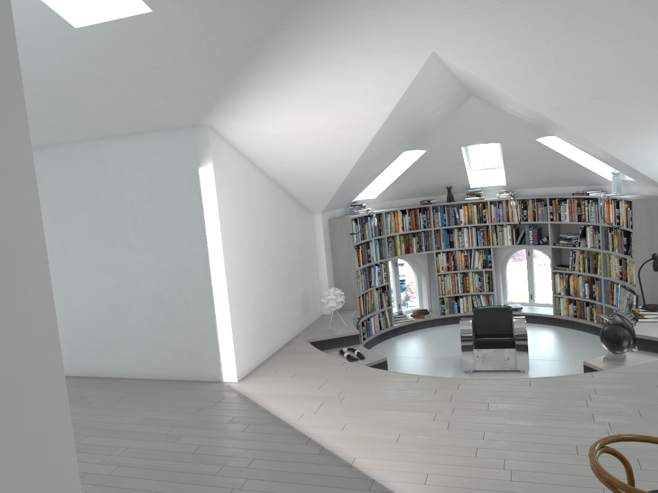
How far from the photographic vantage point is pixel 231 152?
5.98 metres

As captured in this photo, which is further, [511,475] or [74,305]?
[74,305]

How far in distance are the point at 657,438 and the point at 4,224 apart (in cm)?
311

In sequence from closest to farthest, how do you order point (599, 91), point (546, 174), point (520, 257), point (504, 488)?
1. point (504, 488)
2. point (599, 91)
3. point (546, 174)
4. point (520, 257)

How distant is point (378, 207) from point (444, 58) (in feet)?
16.5

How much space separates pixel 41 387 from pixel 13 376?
6.9 inches

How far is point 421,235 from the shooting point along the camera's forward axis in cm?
946

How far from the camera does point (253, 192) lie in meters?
6.40

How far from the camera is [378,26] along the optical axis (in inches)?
157

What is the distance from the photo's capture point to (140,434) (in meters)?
4.79

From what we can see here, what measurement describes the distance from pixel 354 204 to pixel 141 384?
4.13 metres

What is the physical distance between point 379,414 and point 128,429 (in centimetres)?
217

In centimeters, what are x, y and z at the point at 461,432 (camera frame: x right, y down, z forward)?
(100, 154, 429)

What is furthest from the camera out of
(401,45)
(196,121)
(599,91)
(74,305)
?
(74,305)

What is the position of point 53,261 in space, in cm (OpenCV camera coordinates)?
(-311, 36, 641)

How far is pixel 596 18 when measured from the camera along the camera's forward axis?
381cm

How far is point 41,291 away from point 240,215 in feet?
11.1

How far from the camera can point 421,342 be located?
8.79 meters

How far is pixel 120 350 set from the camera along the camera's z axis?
6262 mm

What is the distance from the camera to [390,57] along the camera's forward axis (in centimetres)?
434

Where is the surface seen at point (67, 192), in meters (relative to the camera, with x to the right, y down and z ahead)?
(-2.85, -0.40, 6.22)

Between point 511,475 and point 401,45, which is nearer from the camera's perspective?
point 511,475

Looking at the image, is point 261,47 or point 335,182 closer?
point 261,47
